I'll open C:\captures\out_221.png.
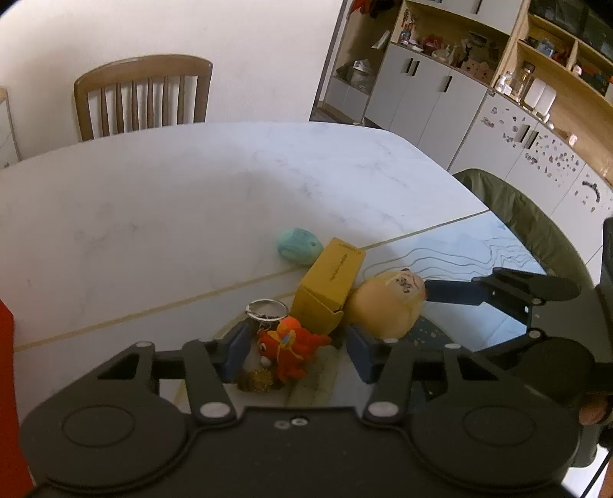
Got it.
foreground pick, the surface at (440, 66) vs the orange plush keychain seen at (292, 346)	The orange plush keychain seen at (292, 346).
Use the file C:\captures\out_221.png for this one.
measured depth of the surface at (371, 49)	2041 millimetres.
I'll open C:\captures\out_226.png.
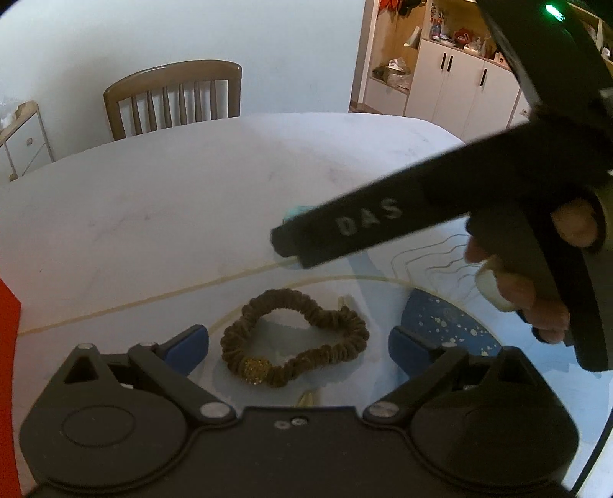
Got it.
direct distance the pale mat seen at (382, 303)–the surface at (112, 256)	211 millimetres.
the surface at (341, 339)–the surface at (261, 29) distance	1080 millimetres.
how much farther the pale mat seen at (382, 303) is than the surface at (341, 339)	26 millimetres.
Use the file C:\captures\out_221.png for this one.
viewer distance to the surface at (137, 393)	59 millimetres.
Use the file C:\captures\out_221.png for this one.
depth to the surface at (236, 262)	227 millimetres.
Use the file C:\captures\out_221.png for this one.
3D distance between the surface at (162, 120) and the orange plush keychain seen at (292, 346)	927 millimetres.
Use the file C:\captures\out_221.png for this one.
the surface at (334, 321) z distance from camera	179 millimetres.
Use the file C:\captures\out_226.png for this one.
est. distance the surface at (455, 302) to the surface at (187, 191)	257 millimetres.
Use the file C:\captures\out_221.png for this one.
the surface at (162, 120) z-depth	782 millimetres.
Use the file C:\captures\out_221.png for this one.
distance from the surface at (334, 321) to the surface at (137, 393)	135 millimetres.
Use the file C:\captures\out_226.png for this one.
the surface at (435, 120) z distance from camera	1853 millimetres.
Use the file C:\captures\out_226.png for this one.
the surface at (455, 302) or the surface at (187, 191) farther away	The surface at (187, 191).
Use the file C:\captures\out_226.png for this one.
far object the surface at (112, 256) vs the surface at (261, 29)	The surface at (261, 29).
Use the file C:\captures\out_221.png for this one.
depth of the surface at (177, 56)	632 millimetres.
